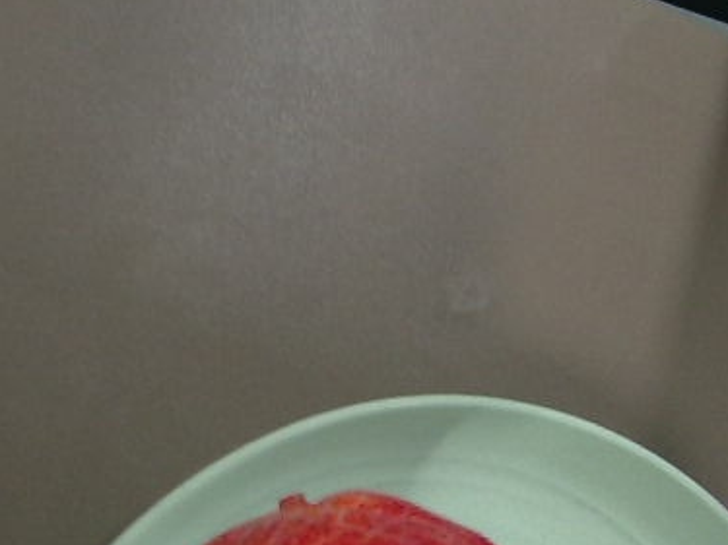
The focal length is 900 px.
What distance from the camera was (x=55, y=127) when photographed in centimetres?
23.9

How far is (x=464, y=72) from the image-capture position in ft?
0.926

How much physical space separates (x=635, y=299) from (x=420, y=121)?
0.087 m

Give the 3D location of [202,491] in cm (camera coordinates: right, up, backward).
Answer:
(-3.7, -5.1, -20.7)

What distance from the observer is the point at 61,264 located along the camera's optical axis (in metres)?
0.234

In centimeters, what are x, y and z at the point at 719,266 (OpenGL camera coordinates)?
(11.3, 0.2, -30.0)

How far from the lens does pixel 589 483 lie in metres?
0.254

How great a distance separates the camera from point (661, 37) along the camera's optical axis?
308mm

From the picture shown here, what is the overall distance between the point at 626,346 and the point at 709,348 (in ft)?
0.097

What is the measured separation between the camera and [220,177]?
25.1 cm

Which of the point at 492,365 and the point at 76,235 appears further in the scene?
the point at 492,365

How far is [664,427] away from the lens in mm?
284

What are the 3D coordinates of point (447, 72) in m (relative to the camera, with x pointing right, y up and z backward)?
(0.026, 0.062, -0.280)

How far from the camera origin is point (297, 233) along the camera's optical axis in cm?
25.6

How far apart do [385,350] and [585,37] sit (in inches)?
4.94

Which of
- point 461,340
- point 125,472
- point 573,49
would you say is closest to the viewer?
point 125,472

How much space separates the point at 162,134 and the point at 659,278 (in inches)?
6.32

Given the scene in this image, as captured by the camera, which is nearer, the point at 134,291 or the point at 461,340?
the point at 134,291

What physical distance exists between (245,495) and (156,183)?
0.089 m

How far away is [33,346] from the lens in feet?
0.749

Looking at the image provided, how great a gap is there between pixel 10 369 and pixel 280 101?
0.107m

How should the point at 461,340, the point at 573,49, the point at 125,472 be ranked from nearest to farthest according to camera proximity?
the point at 125,472 → the point at 461,340 → the point at 573,49

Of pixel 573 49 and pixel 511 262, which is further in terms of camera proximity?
pixel 573 49
